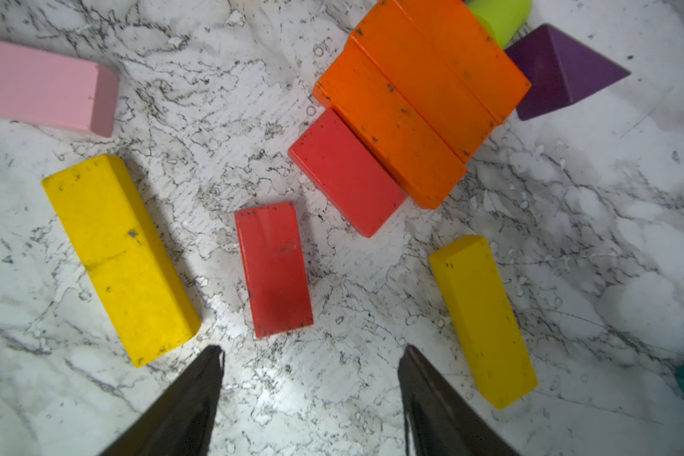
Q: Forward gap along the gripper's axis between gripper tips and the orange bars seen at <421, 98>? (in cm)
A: Close to 8.8 cm.
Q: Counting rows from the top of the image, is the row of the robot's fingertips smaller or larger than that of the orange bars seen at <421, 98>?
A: The row number is larger for the robot's fingertips.
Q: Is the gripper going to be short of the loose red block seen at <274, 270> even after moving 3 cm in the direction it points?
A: yes
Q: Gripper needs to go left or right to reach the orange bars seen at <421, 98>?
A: I'd say right.
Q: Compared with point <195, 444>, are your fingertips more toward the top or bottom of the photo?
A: The fingertips are nearer the top of the photo than point <195, 444>.
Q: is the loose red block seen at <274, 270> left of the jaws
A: yes
